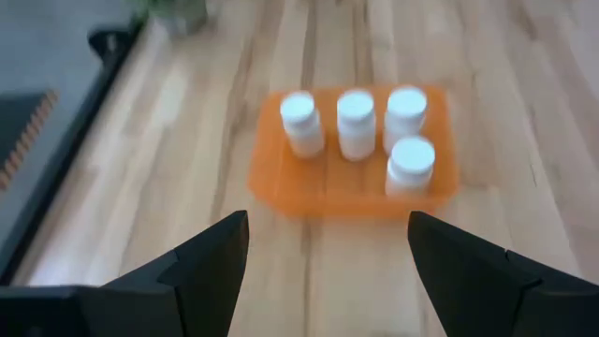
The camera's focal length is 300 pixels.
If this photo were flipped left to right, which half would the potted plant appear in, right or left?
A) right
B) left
A
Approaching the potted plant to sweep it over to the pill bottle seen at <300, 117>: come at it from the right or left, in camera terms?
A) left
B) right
A
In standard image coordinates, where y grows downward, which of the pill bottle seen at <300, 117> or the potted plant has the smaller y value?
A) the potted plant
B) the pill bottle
A
